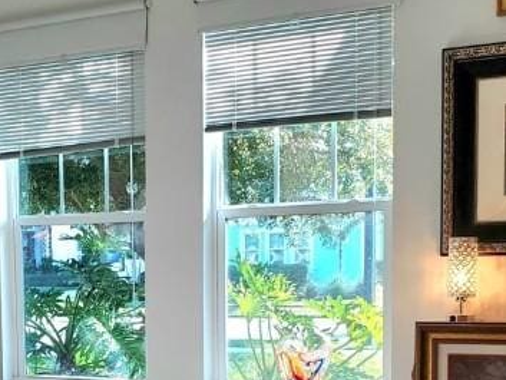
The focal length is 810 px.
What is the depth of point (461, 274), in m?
3.20
